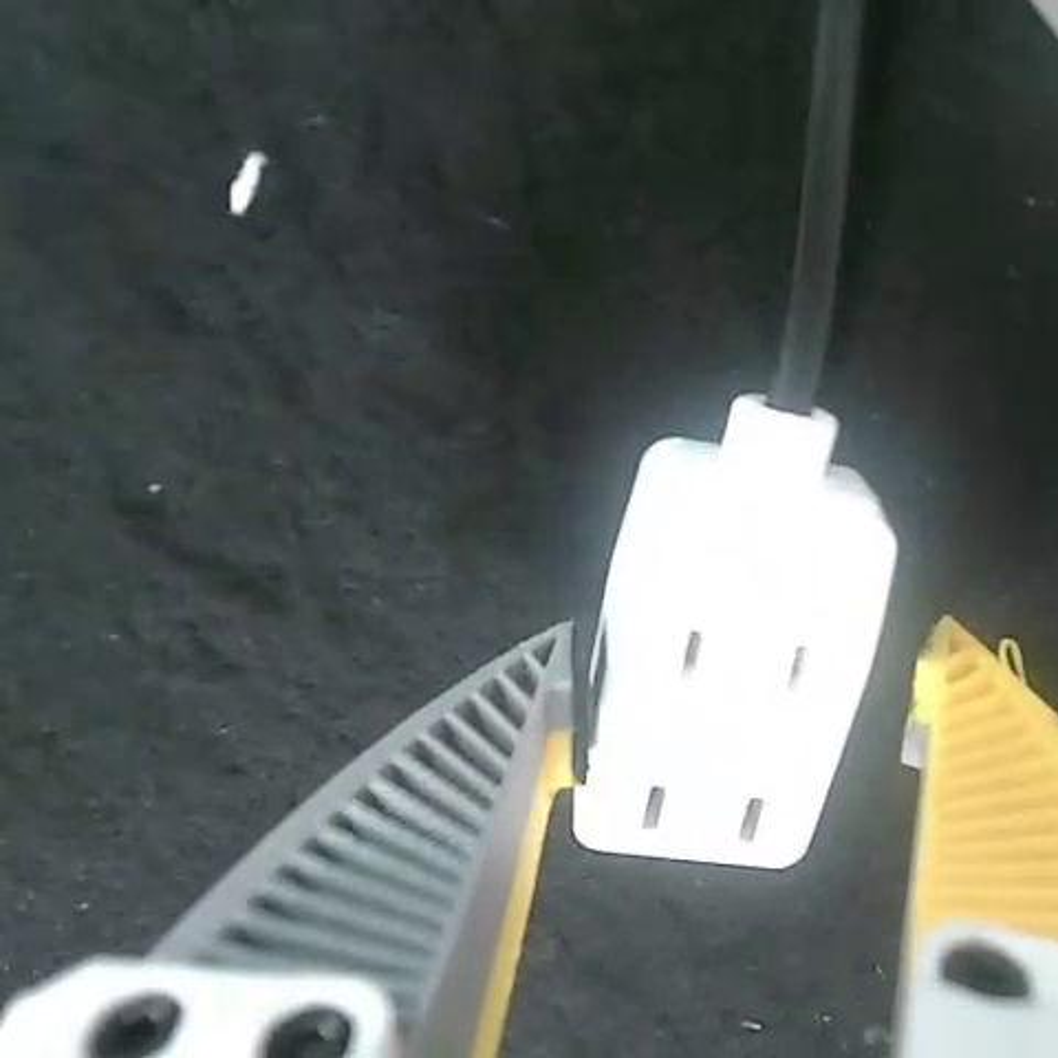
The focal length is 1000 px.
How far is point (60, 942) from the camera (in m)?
0.152
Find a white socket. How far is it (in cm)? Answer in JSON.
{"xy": [739, 554], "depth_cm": 10.9}
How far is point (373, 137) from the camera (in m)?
0.104
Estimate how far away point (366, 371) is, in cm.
11.5
